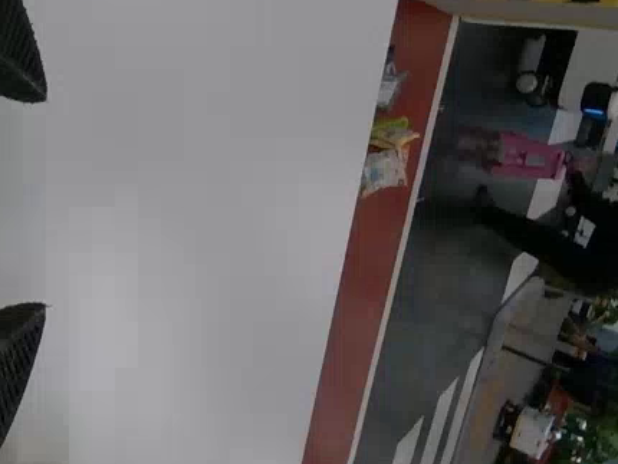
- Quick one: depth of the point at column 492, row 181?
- 469.2 cm
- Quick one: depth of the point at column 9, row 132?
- 25.0 cm
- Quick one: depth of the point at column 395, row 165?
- 210.0 cm
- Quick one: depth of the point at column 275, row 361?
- 54.9 cm
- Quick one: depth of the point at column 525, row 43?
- 423.2 cm
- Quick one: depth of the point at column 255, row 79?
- 38.9 cm
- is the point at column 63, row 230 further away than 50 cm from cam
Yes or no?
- no
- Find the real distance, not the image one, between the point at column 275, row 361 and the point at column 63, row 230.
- 30.0 cm
